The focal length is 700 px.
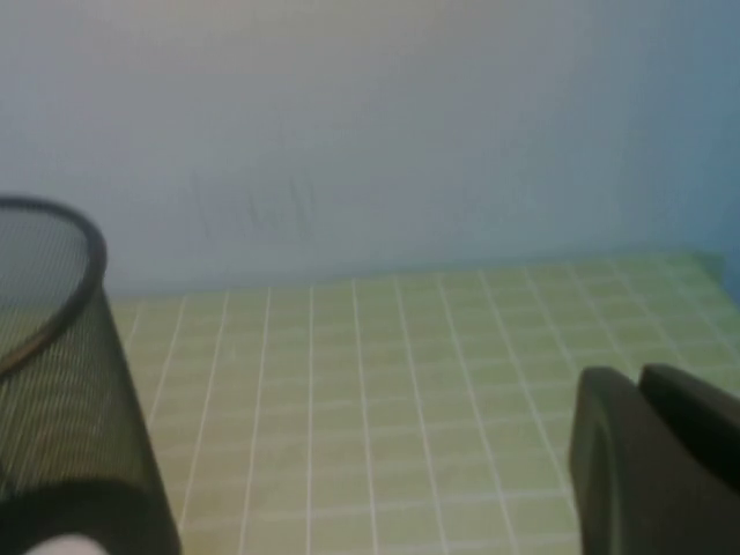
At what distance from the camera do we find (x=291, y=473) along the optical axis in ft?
1.895

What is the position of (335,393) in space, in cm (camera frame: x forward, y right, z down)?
(65.5, -3.0, 9.5)

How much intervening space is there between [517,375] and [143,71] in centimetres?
45.0

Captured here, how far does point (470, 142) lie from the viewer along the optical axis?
0.716 meters

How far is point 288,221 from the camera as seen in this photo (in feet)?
2.512

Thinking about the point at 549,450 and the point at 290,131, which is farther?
the point at 290,131

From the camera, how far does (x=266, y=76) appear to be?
2.190ft

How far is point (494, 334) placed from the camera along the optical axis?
706 millimetres

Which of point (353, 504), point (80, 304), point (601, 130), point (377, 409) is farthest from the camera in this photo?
point (601, 130)

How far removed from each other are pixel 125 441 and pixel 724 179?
654 millimetres

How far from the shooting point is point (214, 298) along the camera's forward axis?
816mm

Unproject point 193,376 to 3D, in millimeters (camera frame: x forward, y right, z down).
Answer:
(699, -173, 83)

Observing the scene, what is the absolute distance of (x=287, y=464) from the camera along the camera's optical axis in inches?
23.10

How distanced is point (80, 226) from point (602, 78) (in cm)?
50.5

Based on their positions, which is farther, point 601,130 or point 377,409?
point 601,130

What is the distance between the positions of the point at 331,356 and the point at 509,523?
0.839 ft

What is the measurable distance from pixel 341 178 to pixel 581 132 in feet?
0.812

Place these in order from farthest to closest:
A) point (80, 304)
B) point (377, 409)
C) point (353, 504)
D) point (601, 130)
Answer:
point (601, 130), point (377, 409), point (353, 504), point (80, 304)

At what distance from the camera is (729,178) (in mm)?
751

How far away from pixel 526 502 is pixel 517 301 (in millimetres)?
269

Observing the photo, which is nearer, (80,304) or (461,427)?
(80,304)

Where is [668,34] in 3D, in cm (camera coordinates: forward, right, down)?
(65.7, 27.9, -24.0)

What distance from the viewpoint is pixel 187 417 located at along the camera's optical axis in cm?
64.7
